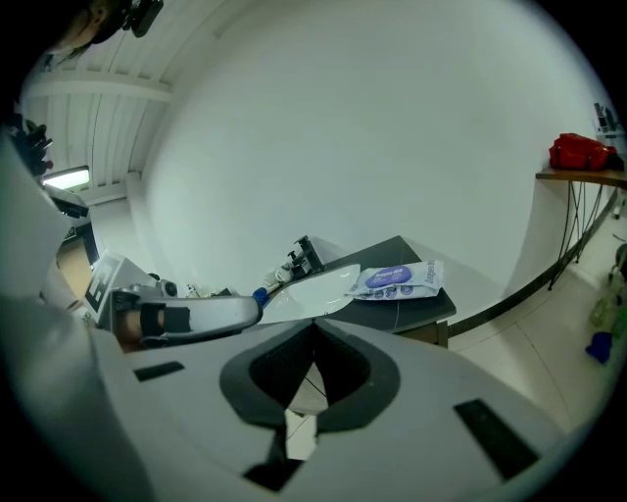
**Measure the straight-line distance from the pack at pixel [397, 279] to the spot at pixel [395, 125]. Use cm.**
It's about 60.6 centimeters.

**Measure the straight-line distance from the spot at pixel [323, 226] to the spot at pixel [205, 246]. Use cm.**
It's about 94.5 centimeters.

**Measure the straight-line distance from the spot at pixel [208, 209] to the spot at pixel [250, 121]. Use cm.**
It's about 62.2 centimeters.

**Measure the straight-line distance from the spot at pixel [217, 248] to the spot at pixel [407, 165]. Use cm.**
It's about 120.4 centimeters.

**What depth would a depth sensor at the camera report for the pack at pixel [397, 279] in cm?**
Depth: 28.0 centimeters.

**please estimate depth for the spot at pixel [323, 226]
Use cm.**
I'd estimate 68.1 centimeters.

